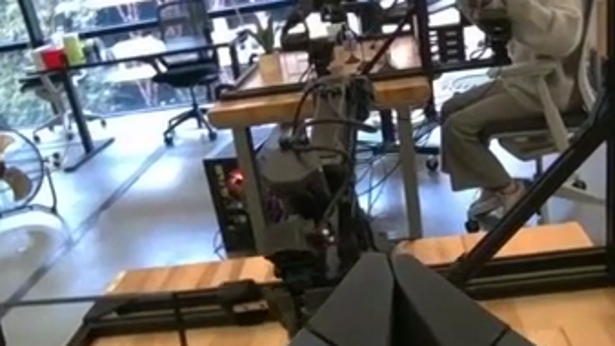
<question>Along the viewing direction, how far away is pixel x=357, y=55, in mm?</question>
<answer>approx. 2325 millimeters</answer>
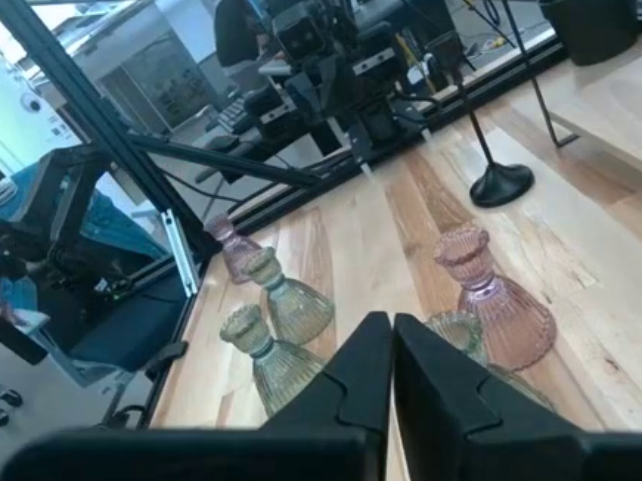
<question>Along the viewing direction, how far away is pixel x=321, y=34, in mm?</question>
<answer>approx. 508 millimeters</answer>
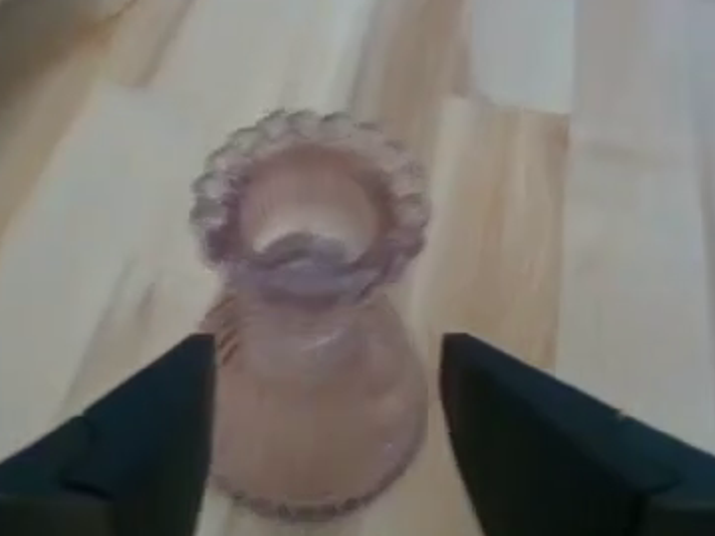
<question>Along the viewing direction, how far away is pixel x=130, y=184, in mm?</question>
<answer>approx. 216 millimeters</answer>
